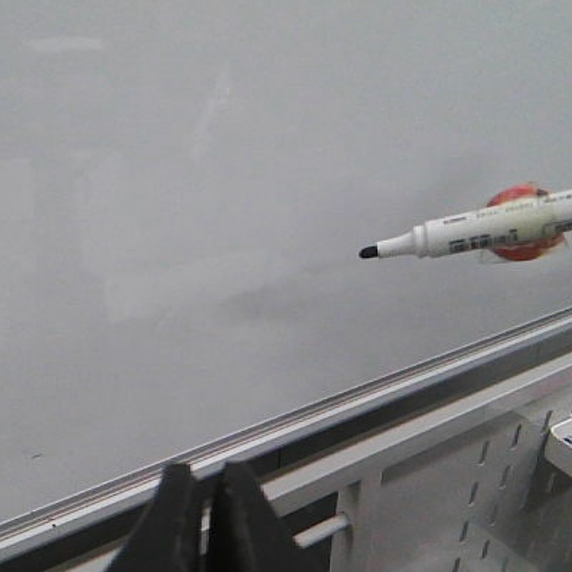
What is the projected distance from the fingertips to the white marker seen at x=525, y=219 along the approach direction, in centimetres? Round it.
16
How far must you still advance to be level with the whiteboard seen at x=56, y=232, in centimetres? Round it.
18
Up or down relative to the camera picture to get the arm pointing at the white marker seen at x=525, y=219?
up
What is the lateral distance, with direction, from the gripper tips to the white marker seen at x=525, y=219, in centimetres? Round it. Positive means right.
+12
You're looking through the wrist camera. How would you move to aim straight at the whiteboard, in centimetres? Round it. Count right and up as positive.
(-6, +0)
